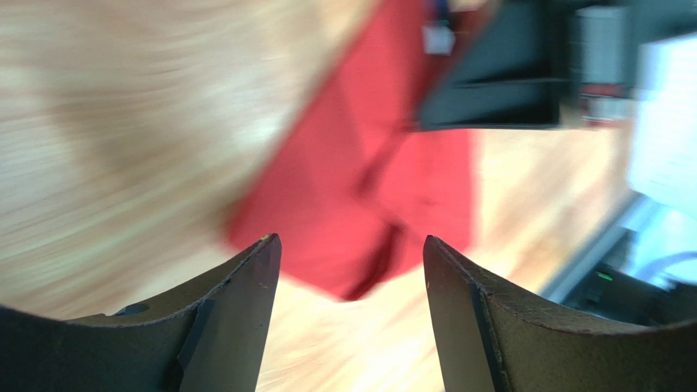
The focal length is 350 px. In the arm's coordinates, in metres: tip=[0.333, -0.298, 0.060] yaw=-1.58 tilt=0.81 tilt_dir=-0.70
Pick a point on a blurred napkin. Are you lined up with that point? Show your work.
Blurred napkin: pixel (327, 196)
Going straight down, the gripper lands at: (302, 214)
Offset right in the picture ≈ 0.015 m
Offset up in the picture ≈ 0.008 m
Picture right, in the arm's axes = (cos(yaw), sin(yaw)) = (cos(-1.58), sin(-1.58)) = (-0.009, -1.000)
Picture up, in the arm's axes = (-sin(yaw), cos(yaw)) = (1.000, -0.009)
Move = offset right × picture right + offset up × picture up = 0.015 × (-0.009, -1.000) + 0.008 × (1.000, -0.009) = (0.008, -0.015) m
New position = tip + move = (0.333, -0.298) + (0.008, -0.015) = (0.341, -0.313) m
Length of the move = √(0.008² + (-0.015)²) = 0.017 m
Lined up (within 0.02 m)? 0.017 < 0.02, so yes
